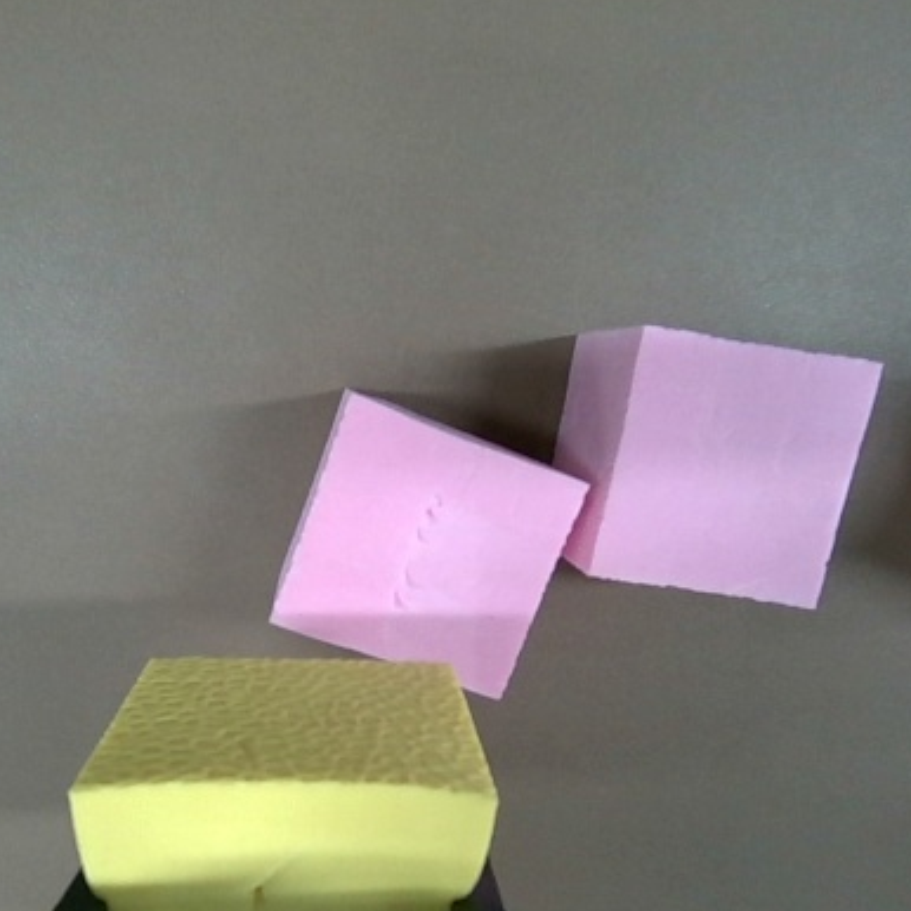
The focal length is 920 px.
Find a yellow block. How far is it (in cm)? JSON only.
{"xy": [284, 815], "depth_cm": 12.8}
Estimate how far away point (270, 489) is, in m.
0.283
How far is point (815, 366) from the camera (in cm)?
21.9
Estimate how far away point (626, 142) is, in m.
0.263
